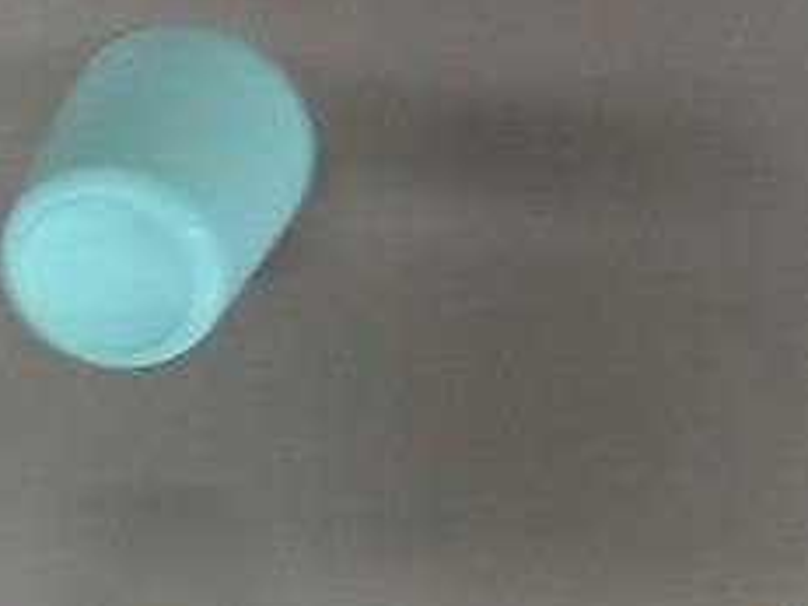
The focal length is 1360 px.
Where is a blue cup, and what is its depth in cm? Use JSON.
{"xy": [169, 180], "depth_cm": 32.9}
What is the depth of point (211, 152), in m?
0.348
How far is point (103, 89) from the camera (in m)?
0.369
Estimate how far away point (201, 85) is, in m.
0.372
